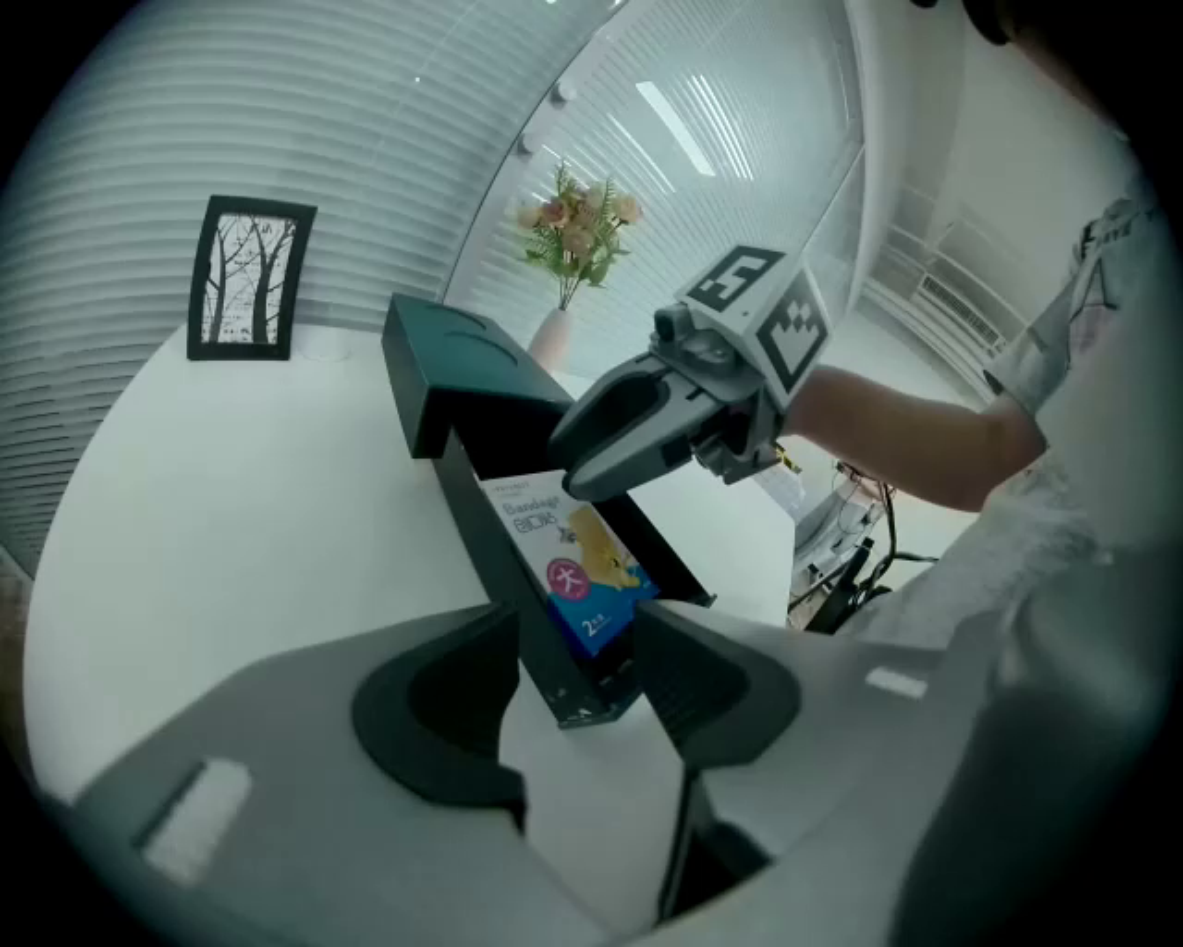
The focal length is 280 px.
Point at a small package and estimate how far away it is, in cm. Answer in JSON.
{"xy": [573, 553], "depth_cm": 18.5}
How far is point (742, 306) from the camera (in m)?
0.121
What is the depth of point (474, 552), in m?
0.164
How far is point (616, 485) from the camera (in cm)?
16.3
